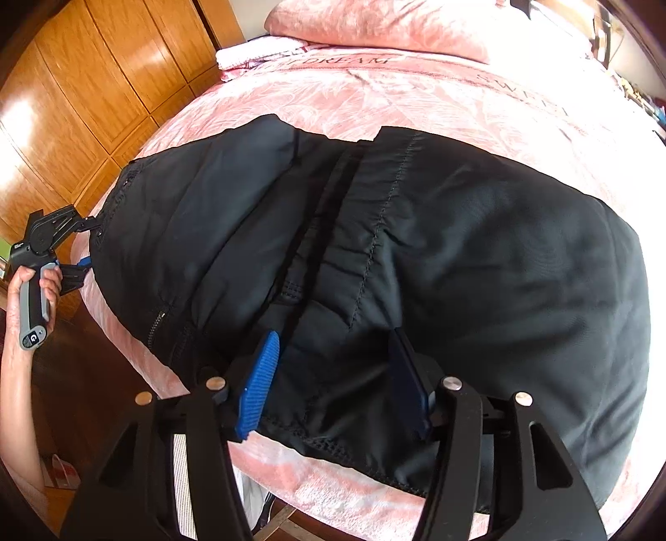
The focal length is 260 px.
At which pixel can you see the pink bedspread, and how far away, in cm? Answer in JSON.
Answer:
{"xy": [416, 100], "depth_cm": 26.9}

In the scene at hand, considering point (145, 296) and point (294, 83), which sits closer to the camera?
point (145, 296)

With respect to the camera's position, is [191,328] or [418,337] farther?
[191,328]

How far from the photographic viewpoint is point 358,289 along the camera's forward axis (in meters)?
0.117

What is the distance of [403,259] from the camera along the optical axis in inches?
4.67

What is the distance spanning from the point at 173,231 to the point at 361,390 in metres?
0.179

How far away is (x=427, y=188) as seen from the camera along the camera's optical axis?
127 millimetres

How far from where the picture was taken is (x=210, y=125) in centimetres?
35.6

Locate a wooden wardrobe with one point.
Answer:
(83, 95)

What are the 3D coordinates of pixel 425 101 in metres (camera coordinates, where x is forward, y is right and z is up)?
(0.264, 0.119, 0.227)

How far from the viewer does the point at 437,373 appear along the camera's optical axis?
0.080 m

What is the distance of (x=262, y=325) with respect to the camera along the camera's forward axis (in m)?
0.128

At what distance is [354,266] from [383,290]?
17mm

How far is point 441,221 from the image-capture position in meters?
0.120

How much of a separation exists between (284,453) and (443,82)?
0.482 m

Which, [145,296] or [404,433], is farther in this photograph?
[145,296]

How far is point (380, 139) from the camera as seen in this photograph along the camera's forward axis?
150 mm

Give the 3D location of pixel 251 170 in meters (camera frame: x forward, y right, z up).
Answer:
(0.198, -0.071, 0.088)

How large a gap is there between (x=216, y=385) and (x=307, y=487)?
0.104 meters
